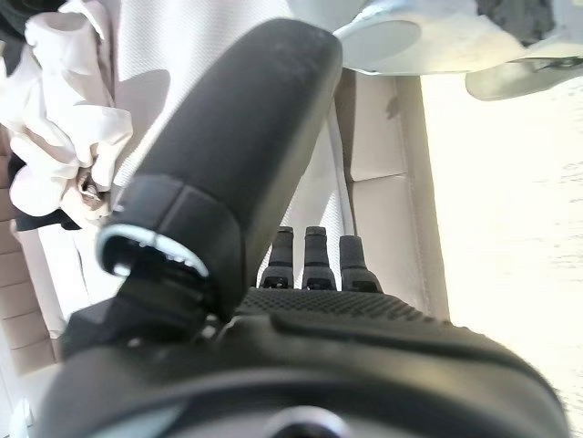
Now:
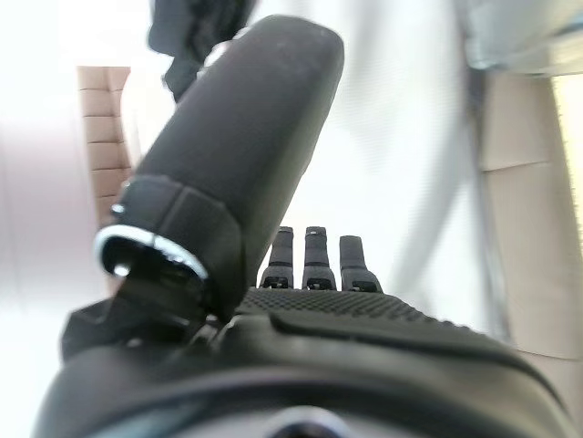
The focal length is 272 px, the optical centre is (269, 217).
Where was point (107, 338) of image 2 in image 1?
on the gripper
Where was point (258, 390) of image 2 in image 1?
on the gripper
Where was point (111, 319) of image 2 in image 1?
on the gripper
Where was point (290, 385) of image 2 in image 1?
on the gripper
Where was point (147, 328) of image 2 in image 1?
on the gripper
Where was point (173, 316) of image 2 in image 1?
on the gripper
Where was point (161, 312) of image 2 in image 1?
on the gripper
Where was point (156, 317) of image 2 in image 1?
on the gripper
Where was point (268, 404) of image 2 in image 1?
on the gripper
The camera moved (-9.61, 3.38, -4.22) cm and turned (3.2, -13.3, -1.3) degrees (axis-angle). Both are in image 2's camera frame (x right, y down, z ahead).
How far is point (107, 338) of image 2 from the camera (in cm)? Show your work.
In image 1: it moves with the camera, so can't triangulate
Estimated depth ≈ 4.8 cm
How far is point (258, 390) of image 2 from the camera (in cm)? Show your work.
In image 1: it moves with the camera, so can't triangulate
Estimated depth ≈ 4.1 cm
